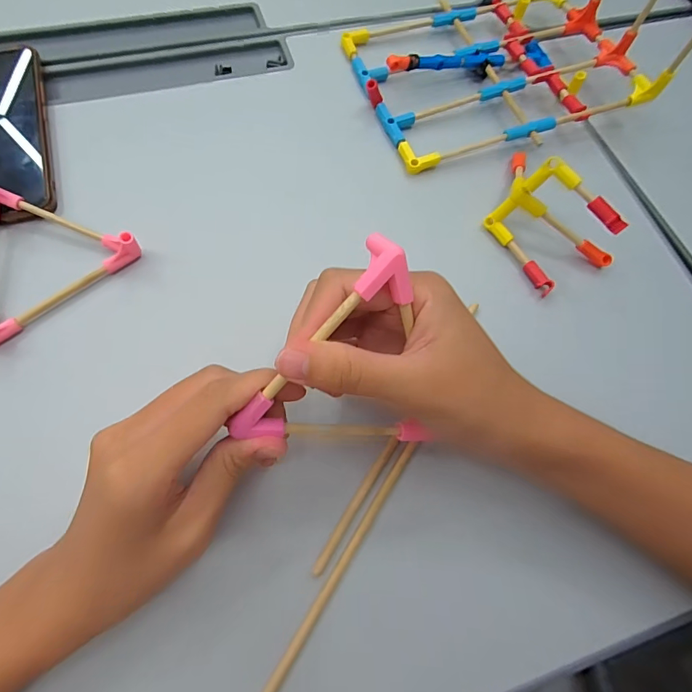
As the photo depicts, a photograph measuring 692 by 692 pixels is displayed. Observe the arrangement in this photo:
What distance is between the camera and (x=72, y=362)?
0.835ft

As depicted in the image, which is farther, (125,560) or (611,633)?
(611,633)

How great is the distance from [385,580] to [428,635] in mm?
33

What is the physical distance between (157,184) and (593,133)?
36.5cm

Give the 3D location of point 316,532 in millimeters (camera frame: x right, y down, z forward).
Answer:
(-17, 102, 233)

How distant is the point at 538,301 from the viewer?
0.992 feet

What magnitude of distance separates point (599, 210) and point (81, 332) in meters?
0.340

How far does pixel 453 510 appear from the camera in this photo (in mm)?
247

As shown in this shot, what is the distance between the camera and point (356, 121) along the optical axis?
0.335 metres

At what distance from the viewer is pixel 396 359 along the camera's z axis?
0.560 ft

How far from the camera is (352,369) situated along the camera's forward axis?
6.44 inches

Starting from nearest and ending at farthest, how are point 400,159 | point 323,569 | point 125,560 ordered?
point 125,560, point 323,569, point 400,159

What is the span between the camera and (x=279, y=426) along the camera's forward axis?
18.8 centimetres

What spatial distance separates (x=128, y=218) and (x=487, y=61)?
32.2 cm

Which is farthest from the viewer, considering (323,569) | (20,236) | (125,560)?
(20,236)

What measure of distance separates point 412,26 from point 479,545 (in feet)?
1.395

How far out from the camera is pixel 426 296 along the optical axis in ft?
0.582

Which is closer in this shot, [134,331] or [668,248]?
[134,331]

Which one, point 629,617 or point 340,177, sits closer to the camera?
point 629,617

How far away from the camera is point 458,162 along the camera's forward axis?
1.084 feet

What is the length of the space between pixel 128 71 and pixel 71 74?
0.145 ft

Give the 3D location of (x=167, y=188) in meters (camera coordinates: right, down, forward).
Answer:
(-0.131, -0.116, 0.289)

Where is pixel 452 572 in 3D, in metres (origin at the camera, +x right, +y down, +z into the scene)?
(0.057, 0.125, 0.241)
